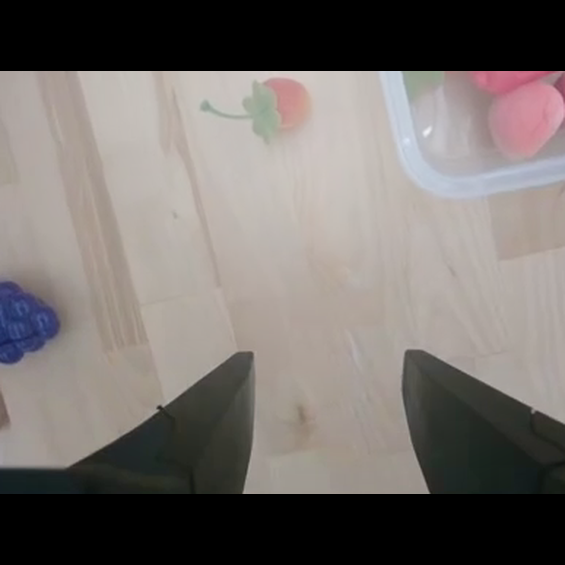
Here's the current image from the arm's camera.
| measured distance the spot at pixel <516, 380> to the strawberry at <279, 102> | 182 millimeters. |
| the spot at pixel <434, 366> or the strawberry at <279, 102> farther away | The strawberry at <279, 102>. |
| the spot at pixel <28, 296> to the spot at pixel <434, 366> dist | 212 millimeters. |
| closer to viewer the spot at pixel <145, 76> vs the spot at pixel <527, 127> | The spot at pixel <527, 127>. |
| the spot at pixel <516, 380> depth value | 240 millimeters. |
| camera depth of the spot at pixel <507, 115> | 202 millimeters. |
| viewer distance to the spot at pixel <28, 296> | 235 millimeters. |
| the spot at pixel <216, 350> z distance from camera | 252 millimeters. |
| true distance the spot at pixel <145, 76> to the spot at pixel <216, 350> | 146 millimeters. |
